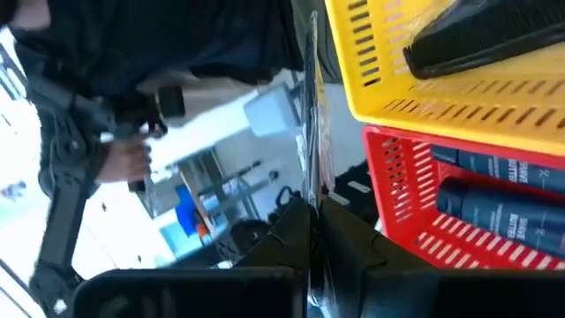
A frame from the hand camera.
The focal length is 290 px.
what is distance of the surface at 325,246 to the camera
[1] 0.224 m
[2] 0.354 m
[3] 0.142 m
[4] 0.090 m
[4] 0.090 m
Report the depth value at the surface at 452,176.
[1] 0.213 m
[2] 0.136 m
[1] 0.213 m
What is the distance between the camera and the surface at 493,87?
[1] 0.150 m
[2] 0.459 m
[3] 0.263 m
[1] 0.150 m
